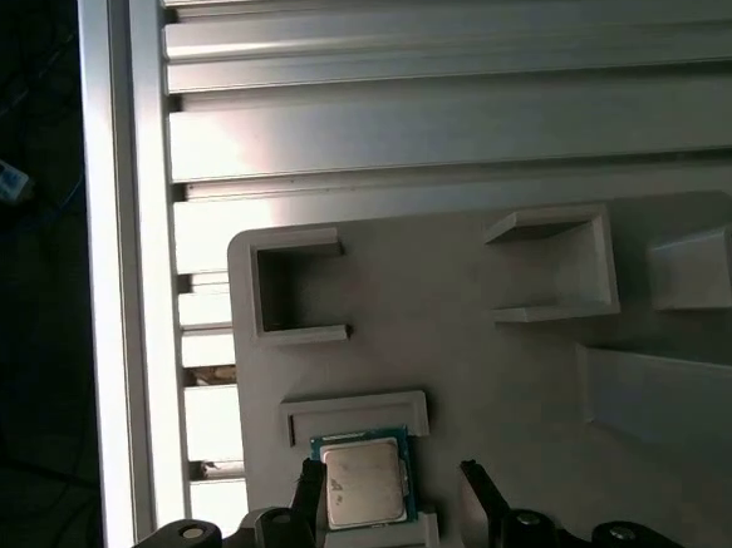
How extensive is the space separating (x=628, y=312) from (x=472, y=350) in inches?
2.68

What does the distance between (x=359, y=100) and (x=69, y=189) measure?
1052 millimetres

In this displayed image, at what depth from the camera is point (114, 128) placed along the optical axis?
215mm

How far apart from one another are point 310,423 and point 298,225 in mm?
82

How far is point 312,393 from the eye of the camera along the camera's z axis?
0.202m

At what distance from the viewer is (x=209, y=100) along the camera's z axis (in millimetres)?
221

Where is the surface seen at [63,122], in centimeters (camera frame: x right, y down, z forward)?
(-65.5, -32.9, 106.6)

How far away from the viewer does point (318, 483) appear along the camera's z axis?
0.431 ft

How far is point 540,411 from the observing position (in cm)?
20.4

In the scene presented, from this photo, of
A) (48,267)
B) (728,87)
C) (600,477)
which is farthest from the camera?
(48,267)

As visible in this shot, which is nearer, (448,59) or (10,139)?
(448,59)

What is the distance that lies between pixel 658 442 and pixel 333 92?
18.4 centimetres

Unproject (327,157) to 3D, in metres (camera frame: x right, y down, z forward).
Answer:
(-0.017, -0.051, 0.217)

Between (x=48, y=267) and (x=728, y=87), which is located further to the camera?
(x=48, y=267)

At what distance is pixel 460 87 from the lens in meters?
0.222

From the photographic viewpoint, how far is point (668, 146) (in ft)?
0.727

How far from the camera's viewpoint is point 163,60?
8.61 inches

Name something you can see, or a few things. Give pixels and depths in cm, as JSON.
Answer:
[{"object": "matte grey moulded tray", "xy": [511, 384], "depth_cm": 20.5}, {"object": "ribbed aluminium table", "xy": [461, 93], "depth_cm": 22.2}, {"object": "cpu", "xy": [363, 484], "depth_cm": 18.7}]
